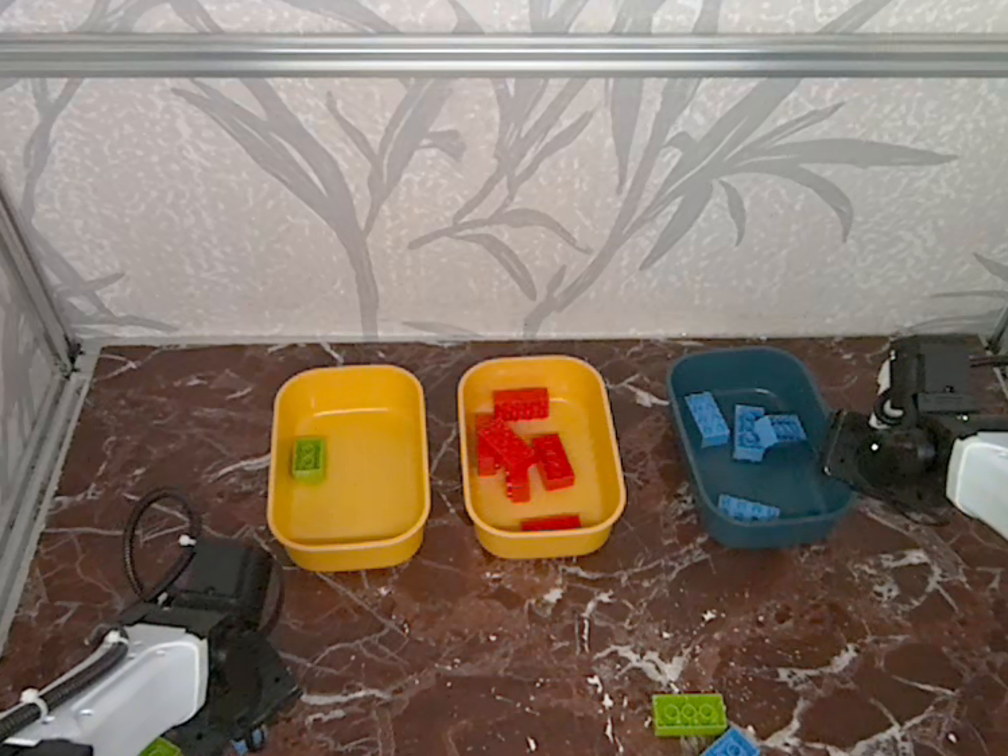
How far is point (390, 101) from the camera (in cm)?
102.1
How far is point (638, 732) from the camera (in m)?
0.917
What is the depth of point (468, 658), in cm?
96.3
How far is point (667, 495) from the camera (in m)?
1.094
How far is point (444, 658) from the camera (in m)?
0.962
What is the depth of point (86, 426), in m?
1.159
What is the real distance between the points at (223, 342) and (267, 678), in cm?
53.6
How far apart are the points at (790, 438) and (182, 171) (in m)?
0.727
